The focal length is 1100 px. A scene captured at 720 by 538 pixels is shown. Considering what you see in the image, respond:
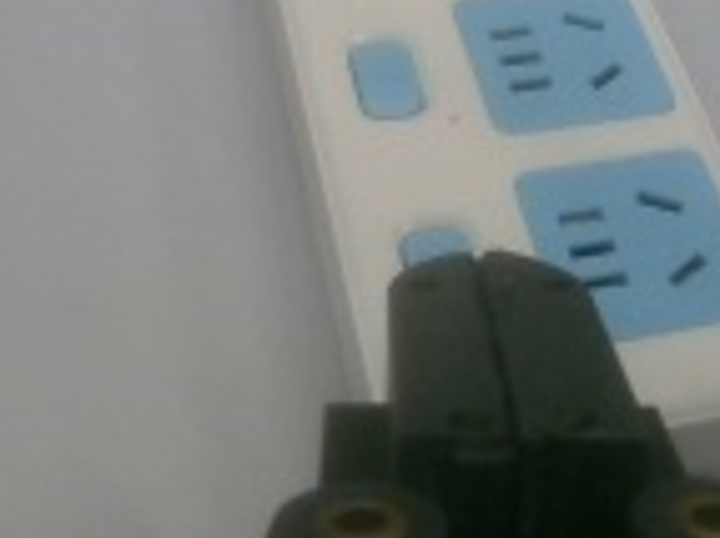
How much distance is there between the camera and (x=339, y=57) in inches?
7.90

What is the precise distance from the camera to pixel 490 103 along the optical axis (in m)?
0.195

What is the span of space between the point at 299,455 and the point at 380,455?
0.348ft

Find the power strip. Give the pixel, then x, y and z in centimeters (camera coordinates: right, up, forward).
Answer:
(526, 47), at (3.1, 4.1, 20.3)

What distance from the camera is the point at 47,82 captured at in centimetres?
23.4

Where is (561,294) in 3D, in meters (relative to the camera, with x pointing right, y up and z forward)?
(0.021, -0.003, 0.113)

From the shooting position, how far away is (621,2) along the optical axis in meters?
0.209

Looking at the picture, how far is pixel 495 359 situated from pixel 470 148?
10.1cm

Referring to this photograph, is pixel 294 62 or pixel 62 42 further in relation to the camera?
pixel 62 42

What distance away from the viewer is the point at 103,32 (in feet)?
0.792

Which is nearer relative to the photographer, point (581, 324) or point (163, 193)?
point (581, 324)

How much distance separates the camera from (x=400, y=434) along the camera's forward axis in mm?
83

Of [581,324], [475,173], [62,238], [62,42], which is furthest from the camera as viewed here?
[62,42]

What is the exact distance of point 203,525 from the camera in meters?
0.184

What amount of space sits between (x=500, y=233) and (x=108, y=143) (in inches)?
3.52

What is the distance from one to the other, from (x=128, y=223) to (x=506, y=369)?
0.453 feet

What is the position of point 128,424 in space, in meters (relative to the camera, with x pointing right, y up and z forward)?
(-0.041, -0.027, 0.193)

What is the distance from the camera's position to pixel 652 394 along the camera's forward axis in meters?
0.167
